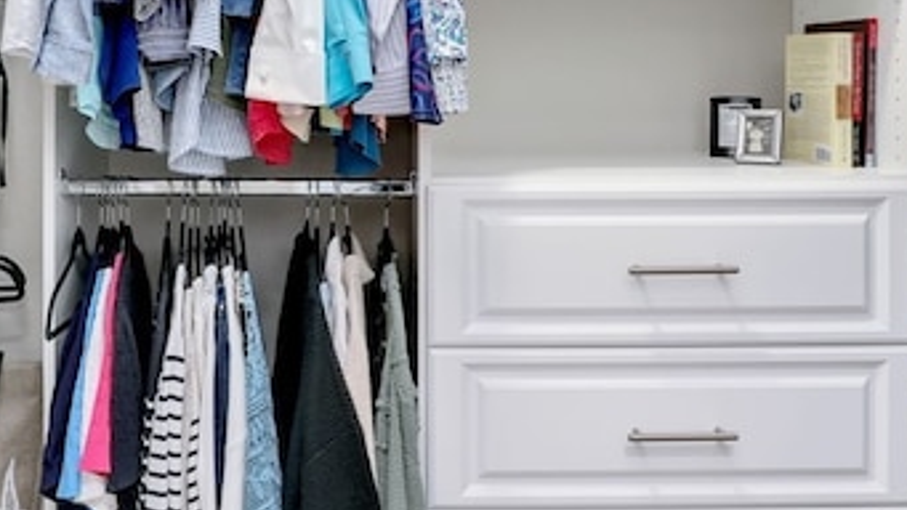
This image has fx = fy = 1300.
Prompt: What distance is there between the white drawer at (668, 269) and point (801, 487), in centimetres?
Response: About 38 cm.

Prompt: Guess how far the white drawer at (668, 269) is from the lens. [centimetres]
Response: About 189 cm.

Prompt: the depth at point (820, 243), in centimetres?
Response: About 190 cm.

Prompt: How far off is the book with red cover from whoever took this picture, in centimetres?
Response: About 201 cm.

